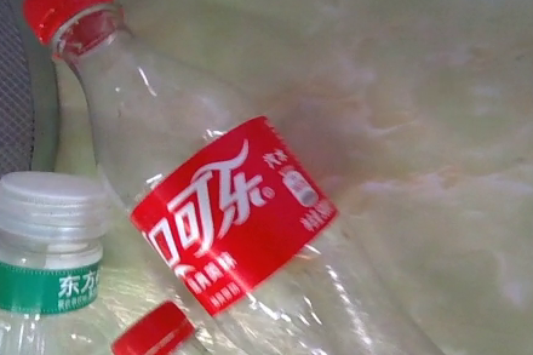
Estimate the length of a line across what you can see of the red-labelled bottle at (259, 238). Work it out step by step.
True span ≈ 5.6 cm
Endpoints: (191, 292), (320, 191)
Span in pixels = √((320 − 191)² + (292 − 191)²) = 164 px
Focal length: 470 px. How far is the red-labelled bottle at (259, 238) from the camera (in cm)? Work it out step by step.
Distance = focal length × true span ÷ span in pixels = 470 × 5.6 ÷ 164 = 16.0 cm
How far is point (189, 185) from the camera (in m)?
0.149
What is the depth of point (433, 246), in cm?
20.6
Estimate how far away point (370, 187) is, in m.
0.204
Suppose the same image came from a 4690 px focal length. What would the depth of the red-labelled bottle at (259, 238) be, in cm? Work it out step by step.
Distance = focal length × true span ÷ span in pixels = 4690 × 5.6 ÷ 164 = 160.1 cm
